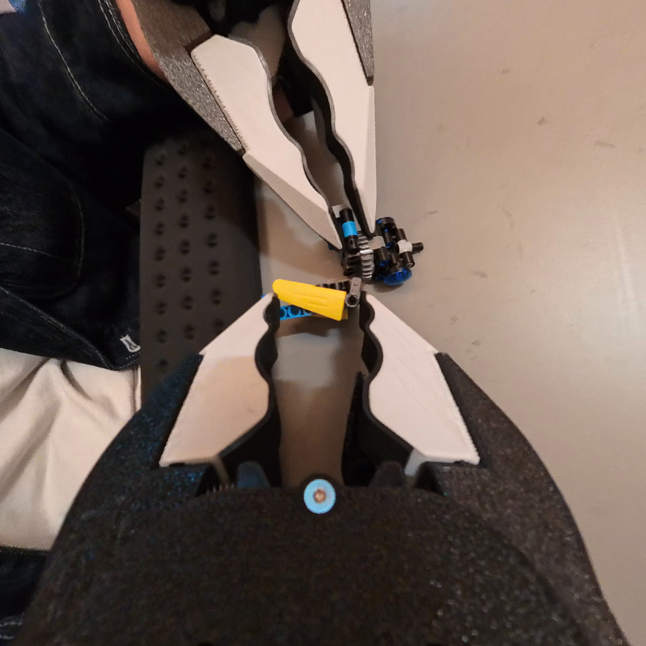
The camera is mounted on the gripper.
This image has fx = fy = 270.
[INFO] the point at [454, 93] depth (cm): 16.9
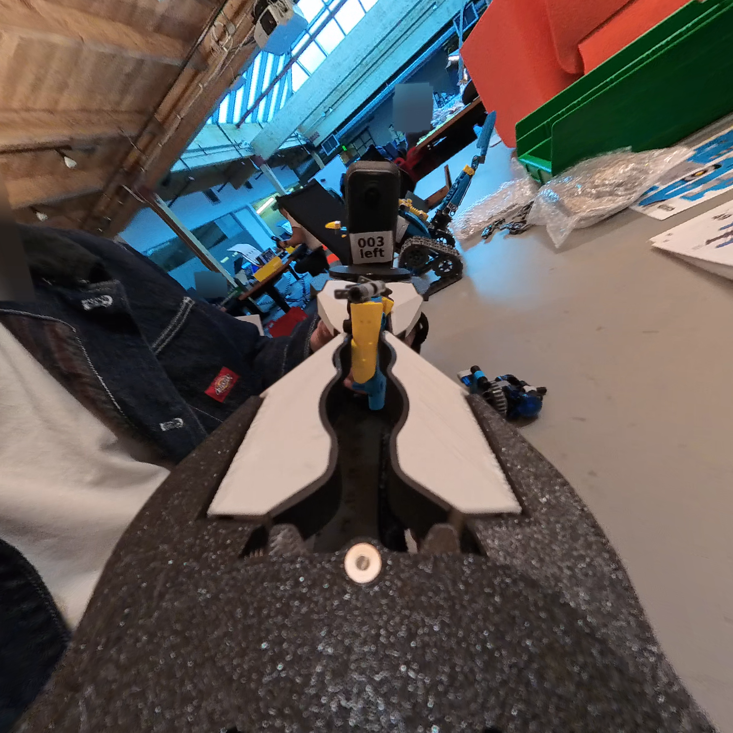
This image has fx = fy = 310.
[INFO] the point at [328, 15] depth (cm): 476.5
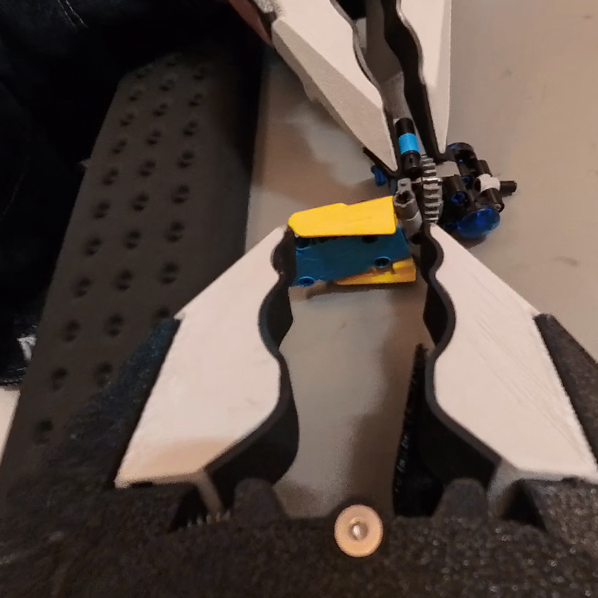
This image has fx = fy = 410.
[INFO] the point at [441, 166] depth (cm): 14.2
